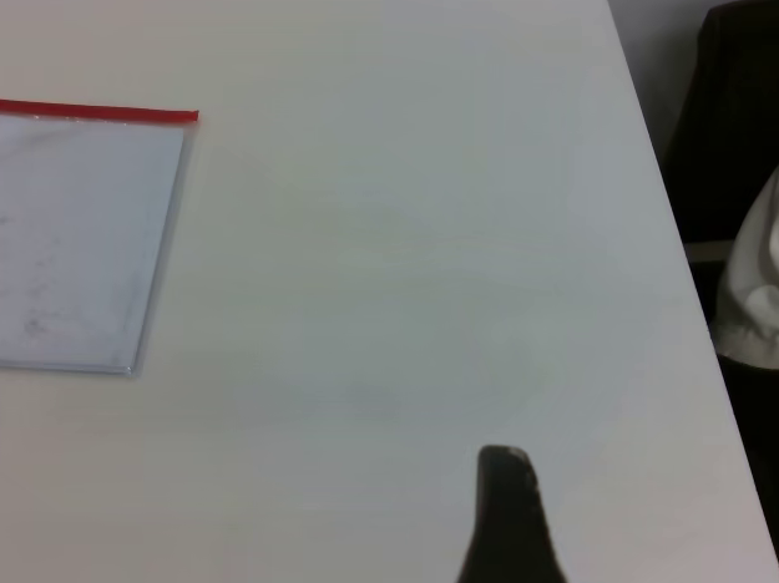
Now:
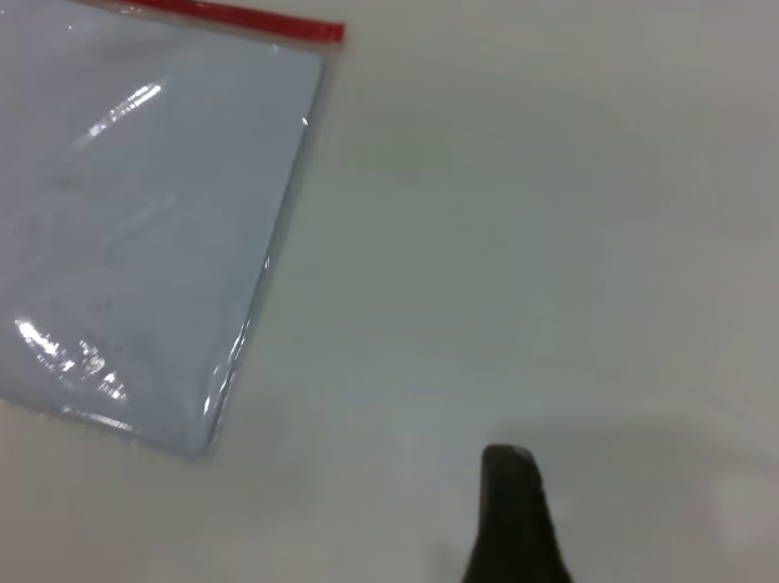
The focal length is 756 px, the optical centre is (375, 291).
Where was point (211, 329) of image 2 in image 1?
[125, 292]
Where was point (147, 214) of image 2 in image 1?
[68, 230]
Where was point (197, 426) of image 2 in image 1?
[123, 354]
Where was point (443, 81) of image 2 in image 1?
[266, 134]
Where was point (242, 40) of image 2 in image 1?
[126, 125]
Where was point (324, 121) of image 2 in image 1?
[190, 162]
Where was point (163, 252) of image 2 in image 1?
[83, 251]
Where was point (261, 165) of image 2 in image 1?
[149, 191]
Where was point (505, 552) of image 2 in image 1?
on the gripper
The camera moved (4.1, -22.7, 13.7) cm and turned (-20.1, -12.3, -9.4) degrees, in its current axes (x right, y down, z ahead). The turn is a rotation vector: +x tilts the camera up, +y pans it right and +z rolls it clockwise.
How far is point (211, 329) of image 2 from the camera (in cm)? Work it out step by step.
Same point in image 1: (125, 292)
Lens distortion: small
Without the rotation = (125, 292) rotated by (20.1, 12.3, 9.4) degrees = (311, -8)
Parallax in y = -8 - 329 = -337 px
Pixels from centre = -8 - 291 = -299 px
Depth = (focal length * move down - pixels from centre * move ahead) / parallax = (756 * (-22.7) - (-299) * 13.7) / (-337) = (-17161.2 - (-4096.3)) / (-337) = -13064.9 / (-337) = 38.8 cm
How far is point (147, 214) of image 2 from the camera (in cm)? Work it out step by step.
Same point in image 1: (68, 230)
Lens distortion: small
Without the rotation = (68, 230) rotated by (20.1, 12.3, 9.4) degrees = (260, -84)
Parallax in y = -84 - 214 = -298 px
Pixels from centre = -84 - 291 = -375 px
Depth = (focal length * move down - pixels from centre * move ahead) / parallax = (756 * (-22.7) - (-375) * 13.7) / (-298) = (-17161.2 - (-5137.5)) / (-298) = -12023.7 / (-298) = 40.3 cm
